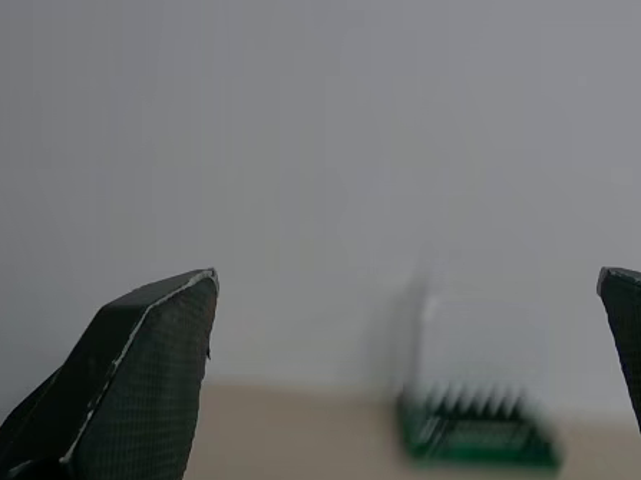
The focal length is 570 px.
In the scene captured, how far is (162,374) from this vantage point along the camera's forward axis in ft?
0.253

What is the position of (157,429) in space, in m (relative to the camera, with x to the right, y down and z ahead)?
(-0.021, 0.025, 0.075)

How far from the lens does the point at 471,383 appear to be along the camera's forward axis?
60.1 cm

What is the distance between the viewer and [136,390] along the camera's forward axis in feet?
0.227

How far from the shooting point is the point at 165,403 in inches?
3.07

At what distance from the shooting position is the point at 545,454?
1.599ft

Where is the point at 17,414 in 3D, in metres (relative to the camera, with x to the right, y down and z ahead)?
(-0.034, 0.020, 0.065)

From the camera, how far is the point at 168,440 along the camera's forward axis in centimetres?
7.9

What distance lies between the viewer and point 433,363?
24.77 inches

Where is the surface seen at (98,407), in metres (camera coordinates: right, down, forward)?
(-0.024, 0.018, 0.061)

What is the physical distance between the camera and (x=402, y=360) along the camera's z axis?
63.3 centimetres

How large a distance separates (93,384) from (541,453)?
0.512 meters

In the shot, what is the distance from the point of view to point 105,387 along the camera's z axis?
6.3 cm
